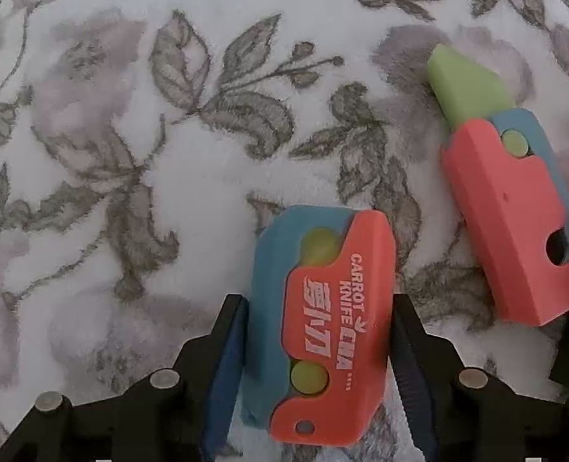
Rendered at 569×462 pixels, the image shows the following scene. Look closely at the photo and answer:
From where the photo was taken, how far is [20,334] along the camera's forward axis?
133 millimetres

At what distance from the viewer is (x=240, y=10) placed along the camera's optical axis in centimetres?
14.5

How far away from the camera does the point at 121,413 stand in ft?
0.221

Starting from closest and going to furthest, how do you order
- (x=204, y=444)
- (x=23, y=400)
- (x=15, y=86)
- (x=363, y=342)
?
(x=204, y=444) < (x=363, y=342) < (x=23, y=400) < (x=15, y=86)

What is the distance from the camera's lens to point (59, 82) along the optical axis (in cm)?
14.8

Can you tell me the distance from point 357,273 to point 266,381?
39 mm

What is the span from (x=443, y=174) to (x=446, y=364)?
0.238ft

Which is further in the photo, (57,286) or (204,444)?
(57,286)

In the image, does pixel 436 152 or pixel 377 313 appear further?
pixel 436 152

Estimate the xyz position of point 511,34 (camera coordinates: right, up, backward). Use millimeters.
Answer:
(98, 85, -134)

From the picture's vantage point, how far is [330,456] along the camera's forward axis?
0.388 ft

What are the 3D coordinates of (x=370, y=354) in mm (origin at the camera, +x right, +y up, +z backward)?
(22, -33, -100)

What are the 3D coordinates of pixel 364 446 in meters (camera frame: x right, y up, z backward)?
(0.026, -0.074, -0.118)

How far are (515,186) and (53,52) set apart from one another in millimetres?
202

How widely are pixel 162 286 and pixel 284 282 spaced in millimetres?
49

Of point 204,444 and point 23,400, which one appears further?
point 23,400

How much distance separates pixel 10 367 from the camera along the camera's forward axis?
0.131 meters

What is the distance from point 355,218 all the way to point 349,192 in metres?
0.024

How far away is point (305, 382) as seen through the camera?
0.330 feet

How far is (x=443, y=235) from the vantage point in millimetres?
126

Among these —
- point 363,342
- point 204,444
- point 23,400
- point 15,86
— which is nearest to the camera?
point 204,444

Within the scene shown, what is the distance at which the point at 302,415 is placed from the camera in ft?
0.328

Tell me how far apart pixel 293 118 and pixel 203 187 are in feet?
0.132
